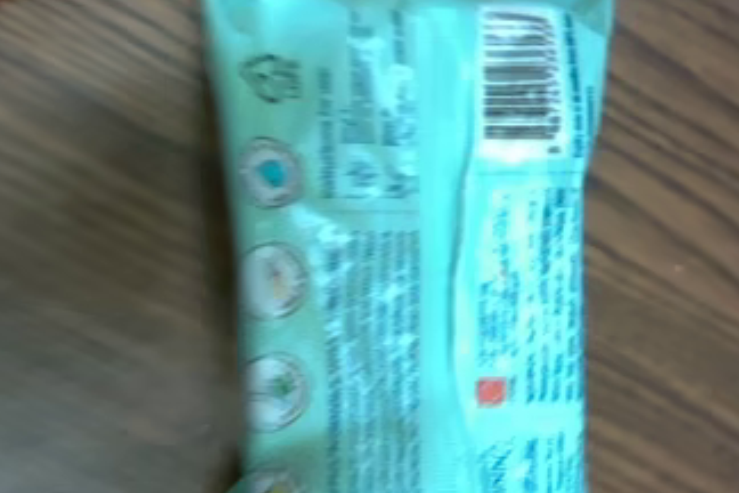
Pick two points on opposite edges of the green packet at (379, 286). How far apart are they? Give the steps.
Actual span: about 6.4 cm
Opposite edges: (240, 280), (579, 295)
Span in the image = sqrt((579 - 240)^2 + (295 - 280)^2) = 339 px
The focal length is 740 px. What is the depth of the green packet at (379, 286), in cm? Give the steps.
Distance = focal length * actual span / span in the image = 740 * 6.4 / 339 = 14.0 cm
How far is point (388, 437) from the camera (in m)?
0.134
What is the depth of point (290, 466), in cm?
13.0
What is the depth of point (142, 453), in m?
0.154
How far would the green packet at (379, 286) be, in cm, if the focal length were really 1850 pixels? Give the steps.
Distance = focal length * actual span / span in the image = 1850 * 6.4 / 339 = 34.9 cm
